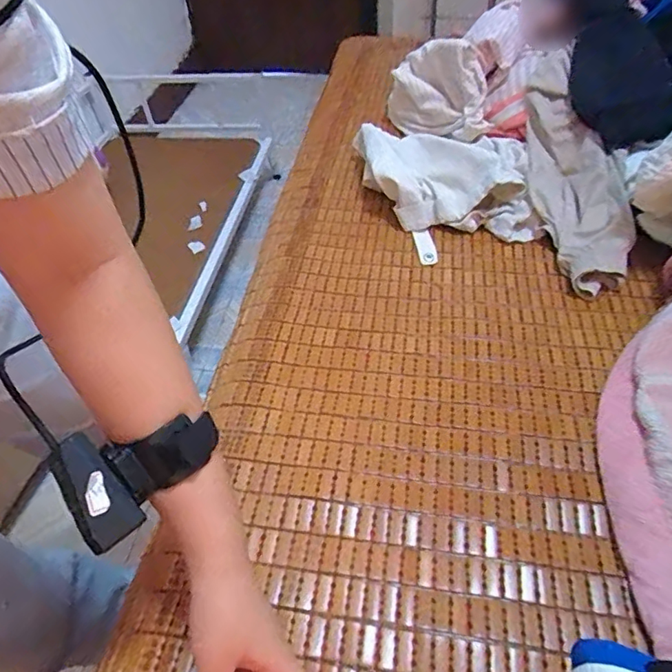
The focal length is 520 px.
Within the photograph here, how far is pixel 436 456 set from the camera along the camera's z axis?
0.520m

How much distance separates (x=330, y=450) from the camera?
1.724 ft

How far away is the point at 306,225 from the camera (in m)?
0.789

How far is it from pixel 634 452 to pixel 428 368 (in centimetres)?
21.9

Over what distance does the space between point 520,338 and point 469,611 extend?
1.065 ft

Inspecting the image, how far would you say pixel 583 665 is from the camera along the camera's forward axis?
28.0 centimetres

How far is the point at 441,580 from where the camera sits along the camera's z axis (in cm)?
43.9

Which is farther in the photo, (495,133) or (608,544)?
(495,133)

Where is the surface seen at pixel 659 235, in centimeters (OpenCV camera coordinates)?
(45.1, -14.0, 71.9)

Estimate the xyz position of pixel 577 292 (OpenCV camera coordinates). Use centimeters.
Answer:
(31.6, -5.7, 67.8)

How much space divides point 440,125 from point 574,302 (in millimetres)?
427

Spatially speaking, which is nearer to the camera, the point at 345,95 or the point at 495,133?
the point at 495,133

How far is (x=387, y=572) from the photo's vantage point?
0.443 m

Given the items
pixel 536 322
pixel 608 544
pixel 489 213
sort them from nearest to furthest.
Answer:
pixel 608 544 → pixel 536 322 → pixel 489 213

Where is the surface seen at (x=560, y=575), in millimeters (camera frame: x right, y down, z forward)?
(190, 204, 439)

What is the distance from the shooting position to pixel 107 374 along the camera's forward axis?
314 mm

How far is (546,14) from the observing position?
100.0 centimetres

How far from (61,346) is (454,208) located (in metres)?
0.598

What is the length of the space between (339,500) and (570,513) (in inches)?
8.36

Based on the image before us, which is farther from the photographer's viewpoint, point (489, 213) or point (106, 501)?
point (489, 213)

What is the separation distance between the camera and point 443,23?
2.210 metres

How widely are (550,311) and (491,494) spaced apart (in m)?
0.276

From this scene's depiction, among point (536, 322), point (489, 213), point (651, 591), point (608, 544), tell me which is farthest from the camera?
point (489, 213)
